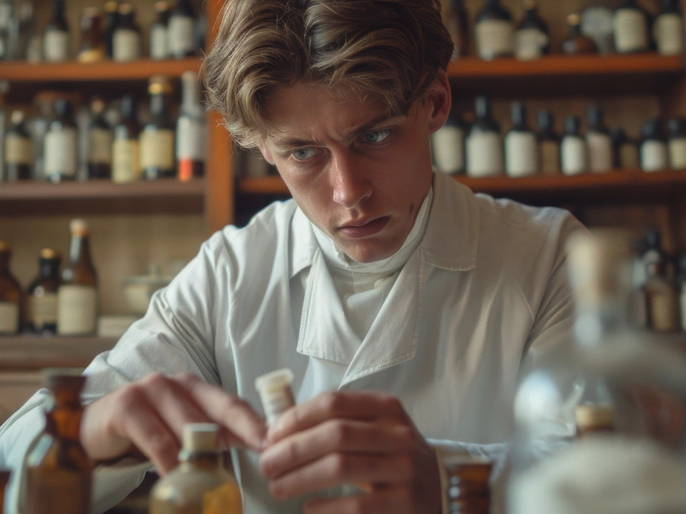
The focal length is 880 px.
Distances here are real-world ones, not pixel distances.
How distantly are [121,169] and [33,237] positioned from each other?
388 mm

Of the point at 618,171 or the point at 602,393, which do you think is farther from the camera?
the point at 618,171

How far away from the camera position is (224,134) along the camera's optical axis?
88.2 inches

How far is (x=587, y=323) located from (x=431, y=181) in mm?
898

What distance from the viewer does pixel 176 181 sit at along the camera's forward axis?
7.38 feet

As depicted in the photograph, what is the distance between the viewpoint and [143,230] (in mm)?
2484

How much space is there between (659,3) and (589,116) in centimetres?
37

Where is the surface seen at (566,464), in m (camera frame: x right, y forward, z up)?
(0.11, 0.45, -0.10)

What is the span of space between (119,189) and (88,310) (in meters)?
0.32

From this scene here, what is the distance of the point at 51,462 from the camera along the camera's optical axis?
649mm

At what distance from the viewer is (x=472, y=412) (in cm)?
129

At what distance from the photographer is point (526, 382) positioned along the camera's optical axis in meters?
0.51

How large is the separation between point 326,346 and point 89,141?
1.34 meters

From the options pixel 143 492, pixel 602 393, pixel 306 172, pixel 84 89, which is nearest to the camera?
pixel 602 393

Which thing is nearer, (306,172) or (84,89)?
(306,172)

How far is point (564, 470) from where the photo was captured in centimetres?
45

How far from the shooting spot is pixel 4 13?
2.40 metres

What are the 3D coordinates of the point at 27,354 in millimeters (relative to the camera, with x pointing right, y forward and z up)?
(-788, 2163, -243)

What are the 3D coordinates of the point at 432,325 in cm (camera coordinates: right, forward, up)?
(13, 133, -10)

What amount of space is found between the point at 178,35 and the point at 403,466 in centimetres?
183

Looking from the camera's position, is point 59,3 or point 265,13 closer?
point 265,13

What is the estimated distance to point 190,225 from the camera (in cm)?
249

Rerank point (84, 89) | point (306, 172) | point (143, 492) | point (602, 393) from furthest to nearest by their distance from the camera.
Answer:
point (84, 89)
point (143, 492)
point (306, 172)
point (602, 393)
